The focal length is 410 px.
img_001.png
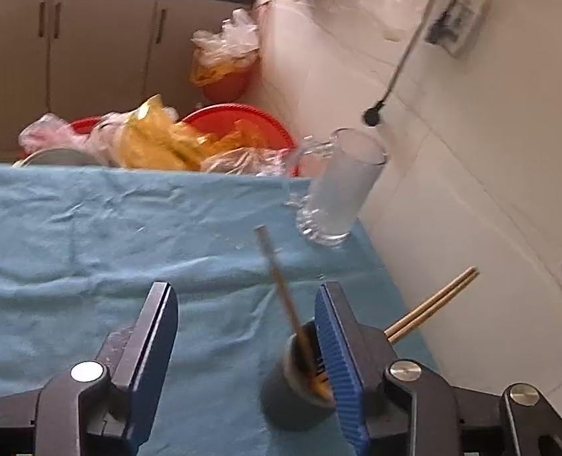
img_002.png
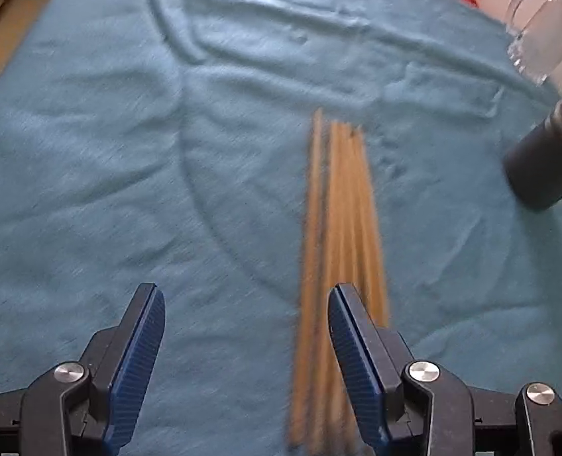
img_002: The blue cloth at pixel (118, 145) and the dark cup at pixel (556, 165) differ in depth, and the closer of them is the blue cloth.
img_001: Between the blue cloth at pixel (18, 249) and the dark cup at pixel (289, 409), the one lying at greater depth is the blue cloth.
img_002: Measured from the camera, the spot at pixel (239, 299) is 232mm away.
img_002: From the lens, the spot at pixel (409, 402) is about 78mm away.
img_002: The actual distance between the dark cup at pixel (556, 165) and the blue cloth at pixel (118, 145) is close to 370mm.
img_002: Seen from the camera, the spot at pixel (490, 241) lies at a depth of 323mm.
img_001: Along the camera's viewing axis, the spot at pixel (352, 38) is 806mm out.
